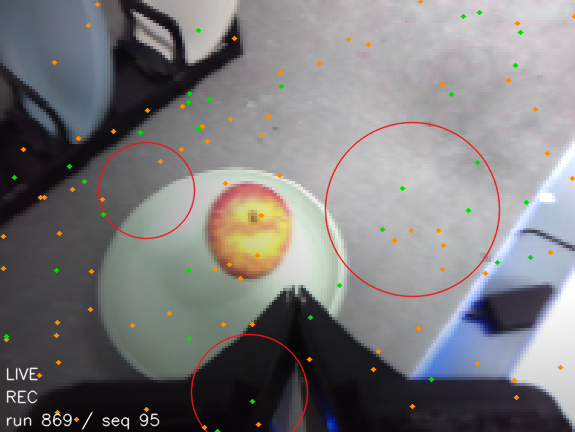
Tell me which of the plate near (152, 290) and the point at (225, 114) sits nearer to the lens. The plate near (152, 290).
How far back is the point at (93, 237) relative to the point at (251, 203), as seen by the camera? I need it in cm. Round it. ~8 cm.
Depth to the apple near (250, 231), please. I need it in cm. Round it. ~31 cm.
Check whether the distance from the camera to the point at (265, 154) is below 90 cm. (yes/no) Yes.
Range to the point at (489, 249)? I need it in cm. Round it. ~37 cm.
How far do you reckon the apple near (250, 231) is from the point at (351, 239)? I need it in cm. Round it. ~11 cm.
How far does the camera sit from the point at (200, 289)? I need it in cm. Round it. ~36 cm.
